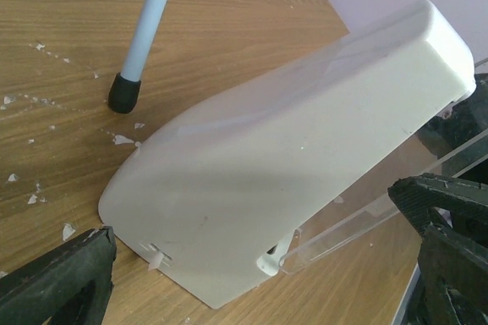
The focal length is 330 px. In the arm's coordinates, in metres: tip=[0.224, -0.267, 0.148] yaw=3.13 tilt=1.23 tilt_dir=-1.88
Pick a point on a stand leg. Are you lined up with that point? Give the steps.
Stand leg: at (153, 7)
Going straight down, the gripper lands at: (109, 317)
Gap right in the picture ~ -0.043 m, ignoring height (the point only appears right of the landing spot because of the viewpoint)
Gap up in the picture ~ 0.163 m
Picture right, in the arm's axes = (cos(yaw), sin(yaw)) = (cos(3.13), sin(3.13)) = (-1.000, 0.012)
Picture up, in the arm's axes = (-sin(yaw), cos(yaw)) = (-0.012, -1.000)
Move = gap right * picture right + gap up * picture up = -0.043 * (-1.000, 0.012) + 0.163 * (-0.012, -1.000) = (0.041, -0.164) m
New position = tip + move = (0.224, -0.267) + (0.041, -0.164) = (0.265, -0.431) m
Length of the move = sqrt(0.041**2 + (-0.164)**2) = 0.169 m
Lined up (within 0.02 m)? 0.169 >= 0.02, so no
